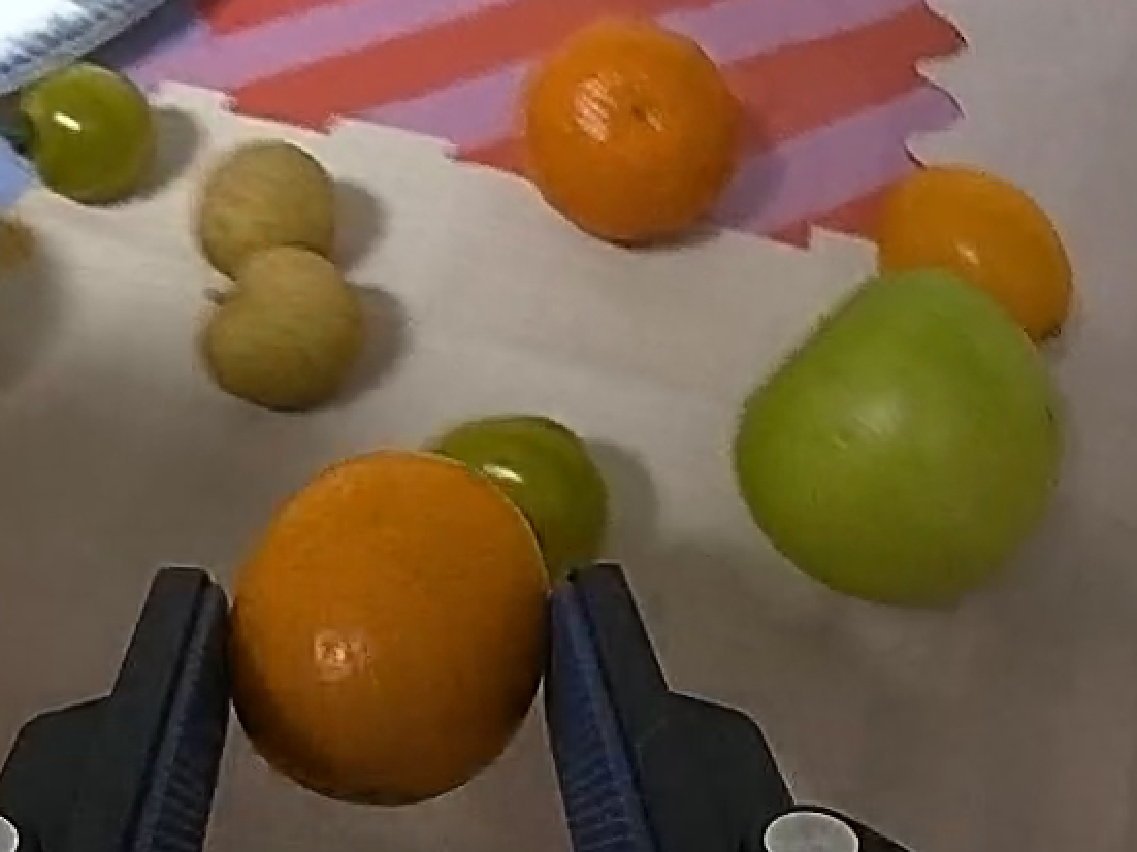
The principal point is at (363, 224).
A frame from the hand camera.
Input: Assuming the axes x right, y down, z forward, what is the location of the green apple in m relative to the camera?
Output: (0.069, 0.027, 0.160)
